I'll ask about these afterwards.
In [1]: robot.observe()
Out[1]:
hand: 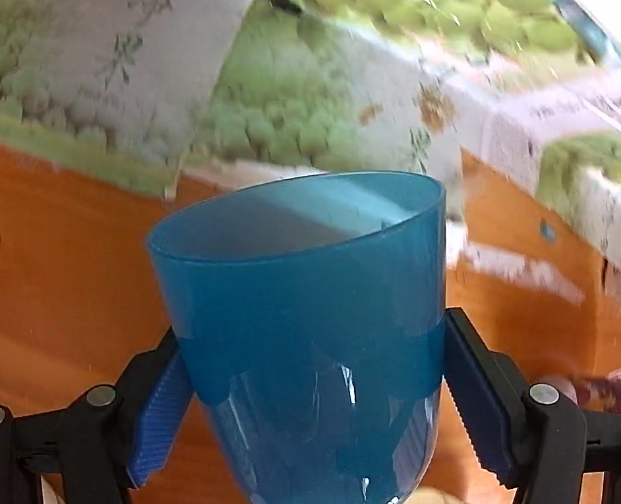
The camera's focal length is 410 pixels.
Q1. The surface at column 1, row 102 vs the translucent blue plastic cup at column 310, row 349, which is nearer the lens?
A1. The translucent blue plastic cup at column 310, row 349 is closest.

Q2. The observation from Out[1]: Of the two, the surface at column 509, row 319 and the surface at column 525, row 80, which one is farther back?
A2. It's the surface at column 509, row 319.

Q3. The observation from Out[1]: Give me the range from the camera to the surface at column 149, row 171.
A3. It's 15.8 cm away.

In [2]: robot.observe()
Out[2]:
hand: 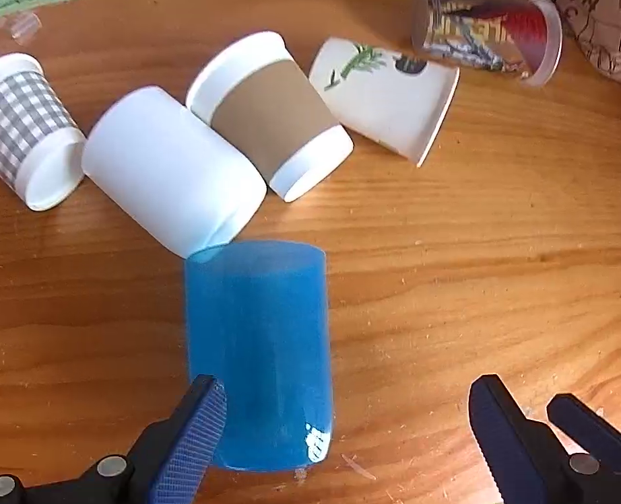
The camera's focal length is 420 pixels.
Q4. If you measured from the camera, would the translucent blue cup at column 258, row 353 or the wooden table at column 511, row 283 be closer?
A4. Going with the translucent blue cup.

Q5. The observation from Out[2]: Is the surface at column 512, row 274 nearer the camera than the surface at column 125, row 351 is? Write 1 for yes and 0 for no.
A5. 0

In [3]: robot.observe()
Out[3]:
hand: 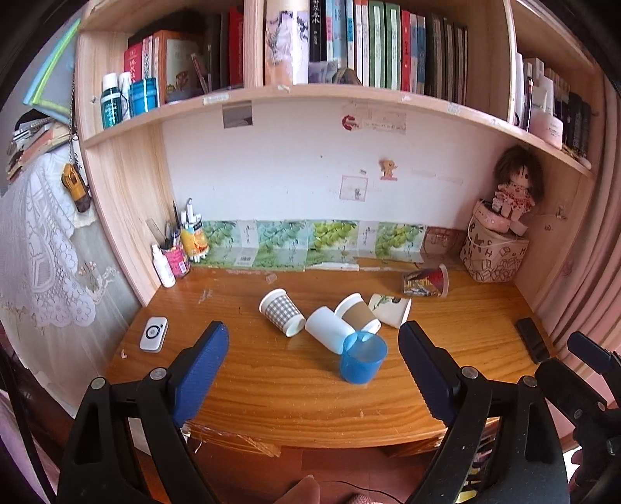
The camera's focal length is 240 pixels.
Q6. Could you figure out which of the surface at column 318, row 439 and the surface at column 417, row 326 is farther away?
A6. That's the surface at column 318, row 439.

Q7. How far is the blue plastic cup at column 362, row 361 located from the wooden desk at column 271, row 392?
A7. Estimated: 17.9 cm.

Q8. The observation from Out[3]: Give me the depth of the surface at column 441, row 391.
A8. 6.5 cm.

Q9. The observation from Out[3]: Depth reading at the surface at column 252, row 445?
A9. It's roughly 49.2 cm from the lens.

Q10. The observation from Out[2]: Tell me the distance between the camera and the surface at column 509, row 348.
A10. About 25.1 cm.

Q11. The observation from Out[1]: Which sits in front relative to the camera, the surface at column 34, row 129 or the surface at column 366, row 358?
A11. The surface at column 366, row 358 is nearer.

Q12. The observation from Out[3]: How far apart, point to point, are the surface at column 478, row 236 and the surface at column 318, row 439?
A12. 66.0 cm or so.

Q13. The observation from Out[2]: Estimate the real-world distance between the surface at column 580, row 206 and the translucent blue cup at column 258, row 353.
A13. That's roughly 30.6 cm.

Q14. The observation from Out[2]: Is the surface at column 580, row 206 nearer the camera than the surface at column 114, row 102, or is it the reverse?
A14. The surface at column 114, row 102.

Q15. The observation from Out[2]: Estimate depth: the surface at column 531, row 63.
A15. Roughly 28.4 cm.

